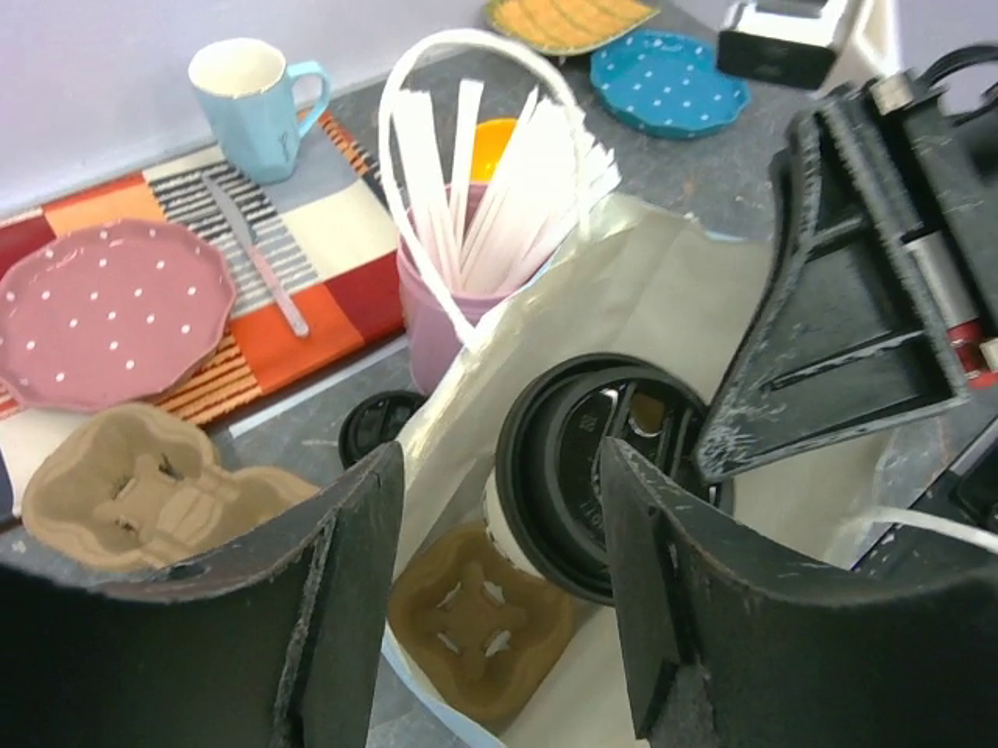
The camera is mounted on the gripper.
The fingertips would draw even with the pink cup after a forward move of 21.5 cm.
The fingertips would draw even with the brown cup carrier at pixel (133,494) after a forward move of 13.1 cm.
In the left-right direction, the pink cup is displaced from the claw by 5.1 cm left.
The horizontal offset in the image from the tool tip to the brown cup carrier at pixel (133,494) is 26.7 cm left.
